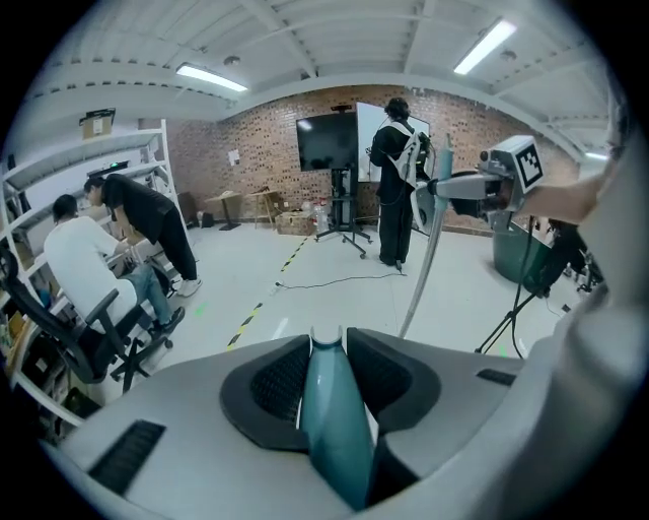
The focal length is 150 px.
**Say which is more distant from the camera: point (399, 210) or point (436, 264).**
Point (436, 264)

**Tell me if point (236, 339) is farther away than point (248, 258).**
Nope

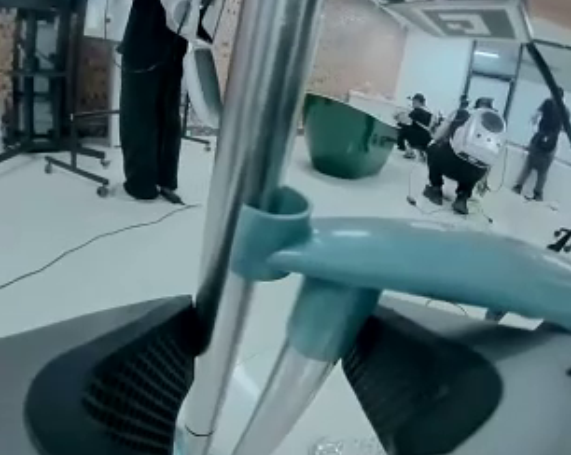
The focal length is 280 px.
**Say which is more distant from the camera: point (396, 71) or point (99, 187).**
Point (396, 71)

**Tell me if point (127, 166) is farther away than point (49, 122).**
Nope

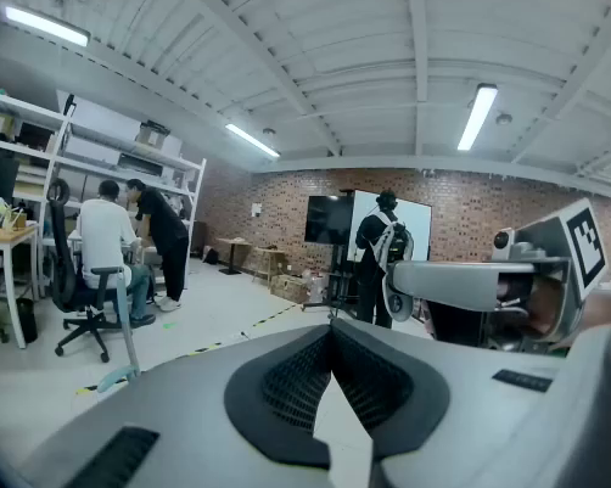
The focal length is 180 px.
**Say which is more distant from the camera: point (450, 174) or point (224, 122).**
Point (224, 122)

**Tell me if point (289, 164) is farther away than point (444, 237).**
Yep

